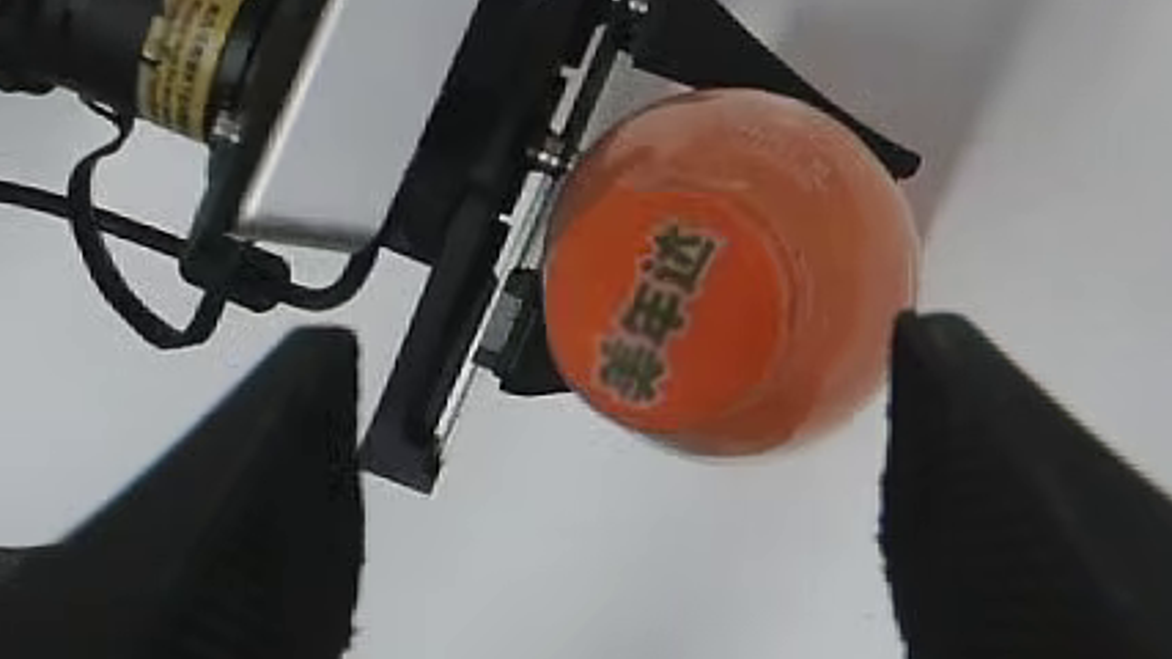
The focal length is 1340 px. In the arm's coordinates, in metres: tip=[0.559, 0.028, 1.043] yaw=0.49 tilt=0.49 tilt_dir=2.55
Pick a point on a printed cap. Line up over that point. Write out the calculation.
Printed cap: at (662, 284)
Where the gripper would land: (699, 360)
Gap right in the picture ≈ -0.004 m
Gap up in the picture ≈ 0.009 m
Picture right, in the arm's axes = (cos(yaw), sin(yaw)) = (cos(0.49), sin(0.49)) = (0.882, 0.471)
Picture up, in the arm's axes = (-sin(yaw), cos(yaw)) = (-0.471, 0.882)
Move = gap right * picture right + gap up * picture up = -0.004 * (0.882, 0.471) + 0.009 * (-0.471, 0.882) = (-0.008, 0.006) m
Target = tip + move = (0.559, 0.028) + (-0.008, 0.006) = (0.551, 0.034) m
Distance to move = sqrt((-0.008)^2 + 0.006^2) = 0.010 m
Lined up already (within 0.02 m)? 0.010 < 0.02, so yes
